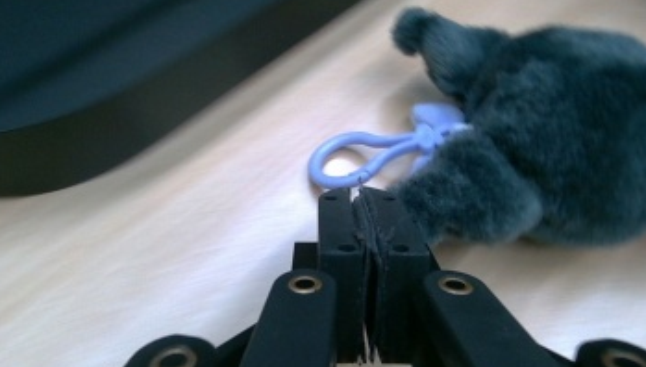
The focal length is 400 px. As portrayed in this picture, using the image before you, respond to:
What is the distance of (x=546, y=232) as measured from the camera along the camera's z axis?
115mm

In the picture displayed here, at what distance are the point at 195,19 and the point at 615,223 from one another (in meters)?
0.183

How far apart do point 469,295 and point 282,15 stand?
13.8cm

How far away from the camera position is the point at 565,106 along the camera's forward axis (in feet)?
0.356

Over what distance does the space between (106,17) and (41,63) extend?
38 millimetres

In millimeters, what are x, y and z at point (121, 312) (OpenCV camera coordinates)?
(-60, 38, 116)

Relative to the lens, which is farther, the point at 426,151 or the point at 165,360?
the point at 426,151

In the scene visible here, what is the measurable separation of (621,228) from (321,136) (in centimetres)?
9.8

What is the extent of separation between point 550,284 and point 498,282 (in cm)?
1.6

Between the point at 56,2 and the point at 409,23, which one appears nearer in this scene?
the point at 409,23

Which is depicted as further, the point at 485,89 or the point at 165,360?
the point at 485,89

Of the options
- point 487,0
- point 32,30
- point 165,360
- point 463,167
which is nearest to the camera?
point 165,360

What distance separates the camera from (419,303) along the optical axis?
0.067m

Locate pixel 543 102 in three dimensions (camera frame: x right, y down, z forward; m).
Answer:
(0.059, -0.022, 0.110)

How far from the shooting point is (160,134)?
0.488ft

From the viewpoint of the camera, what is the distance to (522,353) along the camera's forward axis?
0.052 metres

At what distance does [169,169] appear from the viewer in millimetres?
144

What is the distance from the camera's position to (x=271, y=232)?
0.430 ft

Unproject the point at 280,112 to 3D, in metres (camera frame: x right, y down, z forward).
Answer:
(-0.017, -0.028, 0.161)

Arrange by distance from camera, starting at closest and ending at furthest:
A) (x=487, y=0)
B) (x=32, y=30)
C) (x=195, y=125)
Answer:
(x=195, y=125) → (x=32, y=30) → (x=487, y=0)

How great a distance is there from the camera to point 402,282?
0.231 feet

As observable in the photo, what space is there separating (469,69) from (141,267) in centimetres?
11.7

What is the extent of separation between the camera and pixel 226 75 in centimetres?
15.8
